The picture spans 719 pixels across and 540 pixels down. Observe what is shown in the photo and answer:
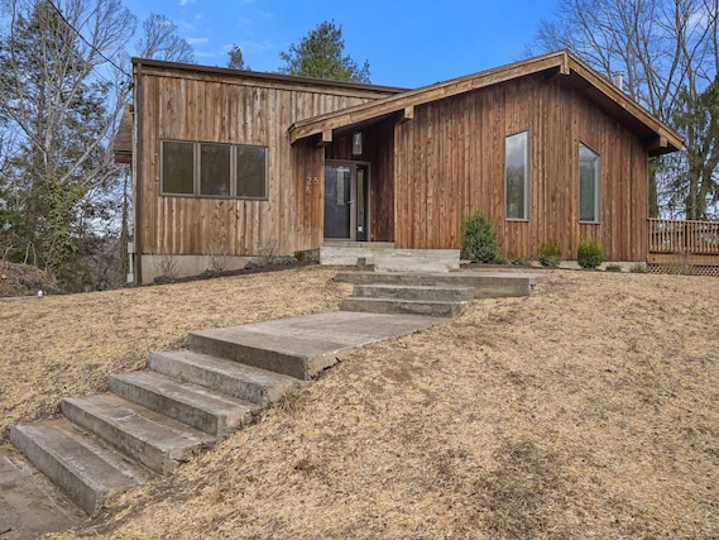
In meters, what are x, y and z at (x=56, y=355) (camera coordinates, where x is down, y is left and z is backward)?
(0.85, 2.99, -5.48)

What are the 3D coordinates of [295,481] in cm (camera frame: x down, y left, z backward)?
(103, 32, -271)

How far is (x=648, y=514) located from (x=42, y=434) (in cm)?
394

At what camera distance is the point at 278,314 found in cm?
595

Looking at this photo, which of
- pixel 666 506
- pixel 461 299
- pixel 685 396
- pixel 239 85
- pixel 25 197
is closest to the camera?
pixel 666 506

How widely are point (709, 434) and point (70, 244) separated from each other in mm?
16263

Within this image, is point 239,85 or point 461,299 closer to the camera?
point 461,299

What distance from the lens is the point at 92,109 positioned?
21582mm

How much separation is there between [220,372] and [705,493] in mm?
2939

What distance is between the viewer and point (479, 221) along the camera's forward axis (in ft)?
33.4

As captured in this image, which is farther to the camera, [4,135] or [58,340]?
[4,135]

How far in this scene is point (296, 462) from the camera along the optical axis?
2.86 metres

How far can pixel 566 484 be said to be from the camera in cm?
243

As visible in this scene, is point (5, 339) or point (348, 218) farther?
point (348, 218)

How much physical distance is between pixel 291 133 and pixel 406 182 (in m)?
2.49

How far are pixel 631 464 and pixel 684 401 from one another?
0.89 metres

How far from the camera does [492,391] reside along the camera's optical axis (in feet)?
11.1

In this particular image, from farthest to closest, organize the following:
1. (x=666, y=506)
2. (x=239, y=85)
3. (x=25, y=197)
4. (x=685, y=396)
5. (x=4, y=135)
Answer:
(x=4, y=135), (x=25, y=197), (x=239, y=85), (x=685, y=396), (x=666, y=506)

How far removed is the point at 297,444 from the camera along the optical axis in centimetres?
300

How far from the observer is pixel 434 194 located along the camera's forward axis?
11.3m

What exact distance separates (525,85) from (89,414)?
11.0 metres

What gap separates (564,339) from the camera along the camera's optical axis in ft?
13.8

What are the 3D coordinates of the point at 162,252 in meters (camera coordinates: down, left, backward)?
(-0.34, 3.77, -10.61)
